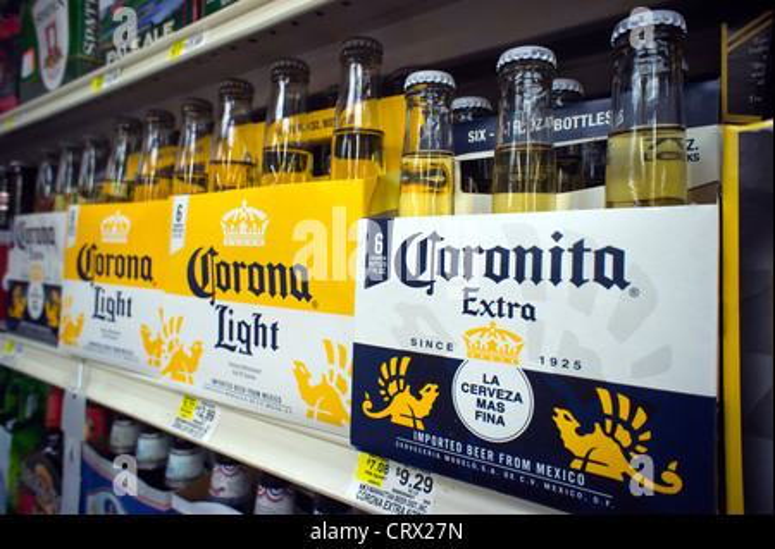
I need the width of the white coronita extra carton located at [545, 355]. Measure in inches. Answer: 6.1 inches.
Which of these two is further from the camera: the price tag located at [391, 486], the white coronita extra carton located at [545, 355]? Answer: The price tag.
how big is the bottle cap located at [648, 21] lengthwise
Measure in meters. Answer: 0.031 meters.
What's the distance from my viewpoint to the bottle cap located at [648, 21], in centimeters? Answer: 23.8 centimeters.
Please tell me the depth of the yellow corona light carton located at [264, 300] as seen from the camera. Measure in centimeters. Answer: 33.2 centimeters.
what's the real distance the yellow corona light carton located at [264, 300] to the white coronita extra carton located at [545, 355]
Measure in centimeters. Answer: 17.8 centimeters.
